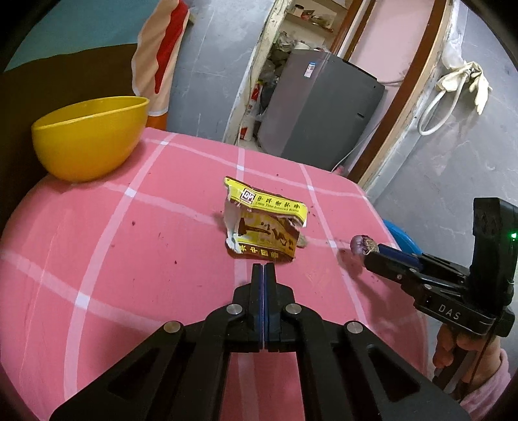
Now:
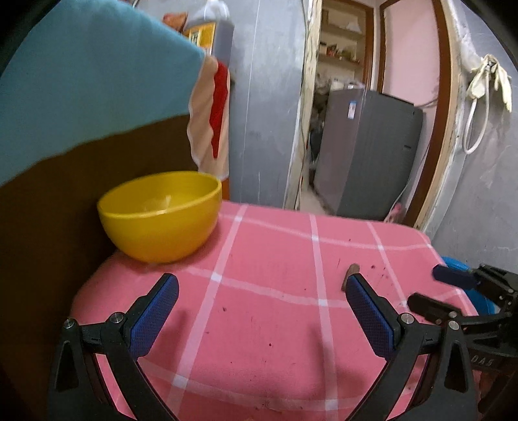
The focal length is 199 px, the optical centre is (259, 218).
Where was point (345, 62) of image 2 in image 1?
[318, 28]
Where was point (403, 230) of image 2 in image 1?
[339, 179]
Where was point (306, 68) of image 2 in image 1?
[270, 20]
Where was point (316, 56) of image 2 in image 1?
[284, 12]
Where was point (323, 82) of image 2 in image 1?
[288, 41]
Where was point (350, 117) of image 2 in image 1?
[307, 76]
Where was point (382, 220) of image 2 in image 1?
hidden
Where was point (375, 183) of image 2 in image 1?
[320, 142]
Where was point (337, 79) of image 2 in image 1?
[304, 41]
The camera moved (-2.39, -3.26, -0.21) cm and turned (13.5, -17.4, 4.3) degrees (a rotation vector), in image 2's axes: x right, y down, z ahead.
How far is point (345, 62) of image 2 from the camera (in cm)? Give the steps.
Match in image 1: (318, 28)
Lens distortion: too large to triangulate
Depth: about 131.7 cm
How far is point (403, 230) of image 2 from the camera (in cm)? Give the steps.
Match in image 1: (339, 179)
Lens distortion: too large to triangulate
Depth: about 28.8 cm
